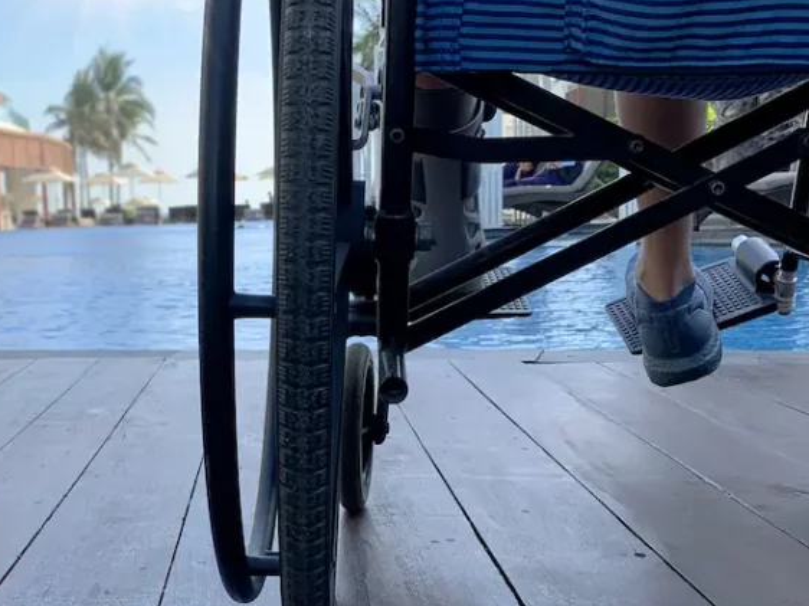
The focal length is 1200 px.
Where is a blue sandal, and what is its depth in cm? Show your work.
Pixel: (675, 331)
Edges: (634, 258), (698, 377)
Span in the image = √((698 − 634)² + (377 − 258)²) = 135 px
True span ≈ 14.4 cm
Distance = focal length × true span ÷ span in the image = 1200 × 14.4 ÷ 135 = 128.0 cm
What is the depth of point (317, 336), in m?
0.862
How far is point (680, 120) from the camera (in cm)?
120.8
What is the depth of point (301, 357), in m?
0.865
